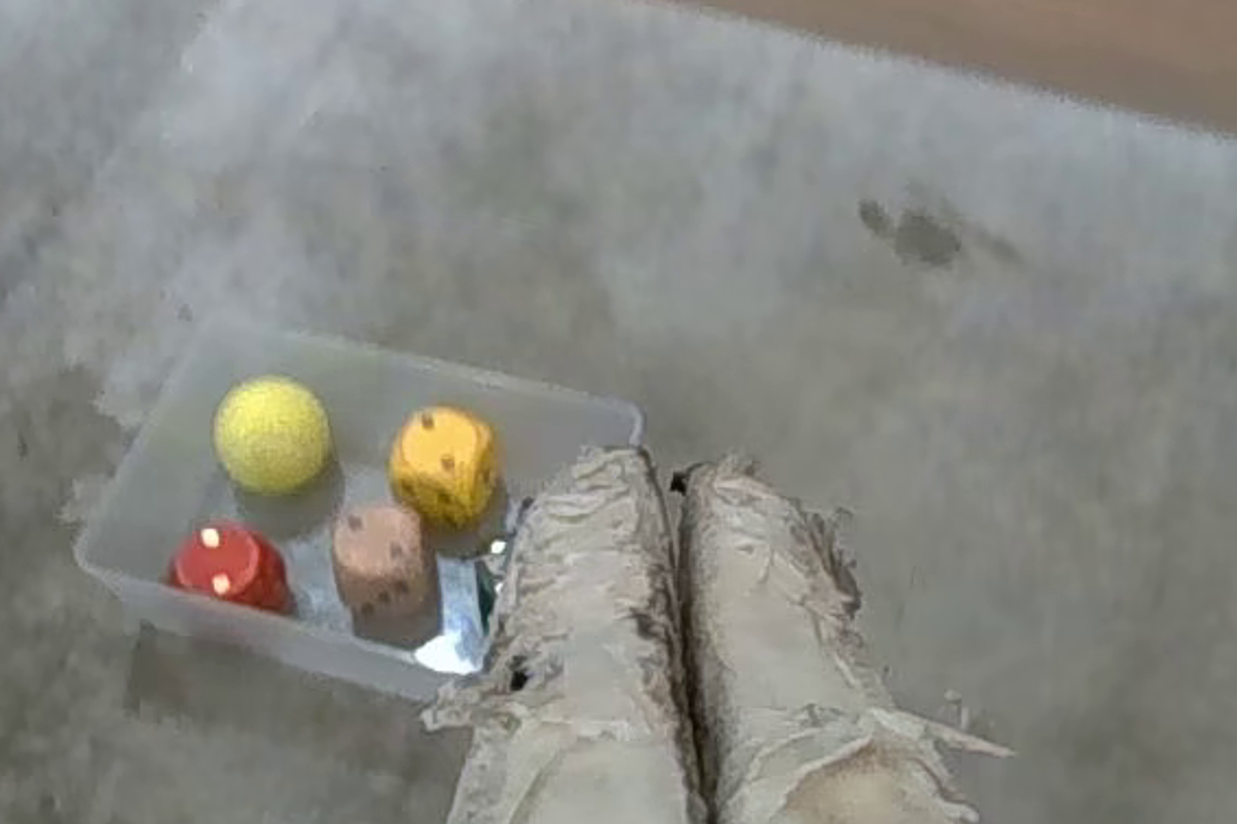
Input: Turn this picture through a full turn: is the fuzzy yellow-green tennis ball then on the left or right of it?
a: right
b: left
Output: b
Input: Moving the fuzzy yellow-green tennis ball which way, left or right, would make it less off-centre in the picture?
a: right
b: left
Output: a
